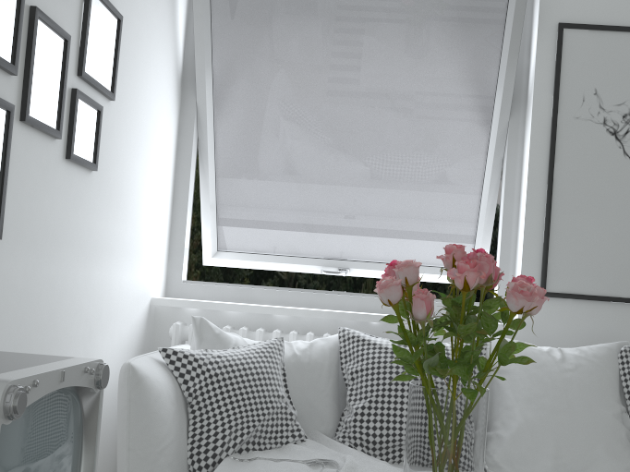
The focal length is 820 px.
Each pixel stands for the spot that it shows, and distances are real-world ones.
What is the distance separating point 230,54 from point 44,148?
4.68 ft

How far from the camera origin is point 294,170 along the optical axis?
3578mm

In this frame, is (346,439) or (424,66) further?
(424,66)

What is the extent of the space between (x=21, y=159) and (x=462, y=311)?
43.8 inches

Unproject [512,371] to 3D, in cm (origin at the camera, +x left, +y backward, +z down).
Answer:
(-66, -271, 45)

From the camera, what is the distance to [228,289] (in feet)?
11.1

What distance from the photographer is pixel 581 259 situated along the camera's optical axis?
3151mm

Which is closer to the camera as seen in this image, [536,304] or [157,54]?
[536,304]

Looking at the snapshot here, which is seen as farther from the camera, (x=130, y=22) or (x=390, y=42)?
(x=390, y=42)

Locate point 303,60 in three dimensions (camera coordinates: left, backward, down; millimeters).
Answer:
(47, -3363, -713)

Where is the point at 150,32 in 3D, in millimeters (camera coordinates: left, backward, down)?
(586, -2953, -721)

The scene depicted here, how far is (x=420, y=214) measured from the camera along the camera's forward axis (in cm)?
361

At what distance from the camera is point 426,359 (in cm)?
159

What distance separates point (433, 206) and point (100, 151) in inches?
62.8

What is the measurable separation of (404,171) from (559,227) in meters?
0.71

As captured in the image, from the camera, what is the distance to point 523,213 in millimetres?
3224

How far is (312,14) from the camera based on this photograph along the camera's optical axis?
129 inches

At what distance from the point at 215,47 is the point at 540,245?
153 cm

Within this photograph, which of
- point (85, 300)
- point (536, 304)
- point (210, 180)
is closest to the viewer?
point (536, 304)

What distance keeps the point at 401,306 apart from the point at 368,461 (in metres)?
0.84

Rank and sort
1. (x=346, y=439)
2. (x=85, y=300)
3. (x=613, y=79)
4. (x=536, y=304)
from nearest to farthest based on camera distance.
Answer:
(x=536, y=304)
(x=85, y=300)
(x=346, y=439)
(x=613, y=79)

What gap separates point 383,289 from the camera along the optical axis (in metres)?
1.56

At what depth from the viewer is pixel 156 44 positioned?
120 inches
